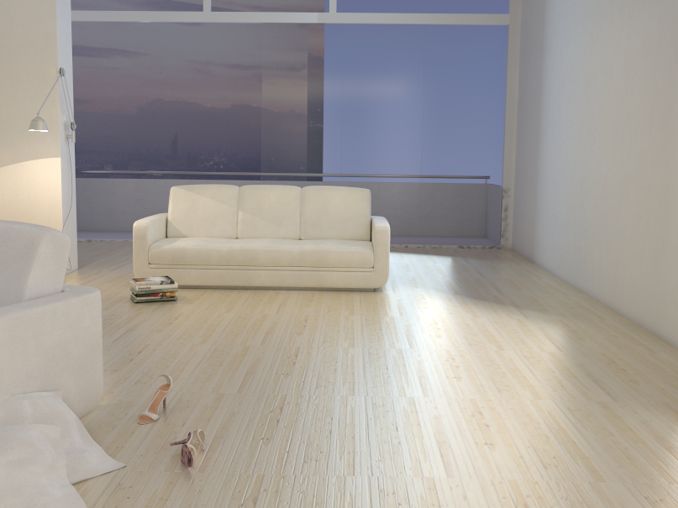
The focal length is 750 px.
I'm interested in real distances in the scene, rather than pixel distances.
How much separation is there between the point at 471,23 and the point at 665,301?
5285mm

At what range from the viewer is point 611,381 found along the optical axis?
3.86 metres

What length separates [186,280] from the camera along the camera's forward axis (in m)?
6.28

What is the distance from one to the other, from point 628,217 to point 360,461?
3434 millimetres

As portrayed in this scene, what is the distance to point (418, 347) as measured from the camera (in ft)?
14.7

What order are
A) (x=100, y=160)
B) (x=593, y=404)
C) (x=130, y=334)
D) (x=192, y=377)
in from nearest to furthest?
(x=593, y=404), (x=192, y=377), (x=130, y=334), (x=100, y=160)

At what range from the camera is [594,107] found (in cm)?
618

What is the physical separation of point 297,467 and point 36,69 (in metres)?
5.26

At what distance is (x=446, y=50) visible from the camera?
29.8ft

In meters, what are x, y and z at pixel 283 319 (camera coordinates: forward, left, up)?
(5.19, 0.39, -0.46)

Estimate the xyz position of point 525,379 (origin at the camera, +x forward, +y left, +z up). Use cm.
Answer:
(388, -97, -65)

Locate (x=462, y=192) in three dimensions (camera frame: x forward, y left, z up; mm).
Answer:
(9295, -1540, 766)

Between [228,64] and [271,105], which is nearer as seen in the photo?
[271,105]

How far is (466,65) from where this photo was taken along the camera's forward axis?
9.09m

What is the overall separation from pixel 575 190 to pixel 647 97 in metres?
1.69

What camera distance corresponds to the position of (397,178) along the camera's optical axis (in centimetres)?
929

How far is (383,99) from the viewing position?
916 centimetres

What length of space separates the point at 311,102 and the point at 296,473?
7.03 meters

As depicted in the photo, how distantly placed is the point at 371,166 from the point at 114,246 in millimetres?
3308

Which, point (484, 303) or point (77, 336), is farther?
point (484, 303)

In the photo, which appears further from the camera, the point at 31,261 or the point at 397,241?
the point at 397,241

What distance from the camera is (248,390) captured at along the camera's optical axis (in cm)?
361

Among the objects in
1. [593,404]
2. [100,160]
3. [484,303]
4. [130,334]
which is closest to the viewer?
[593,404]
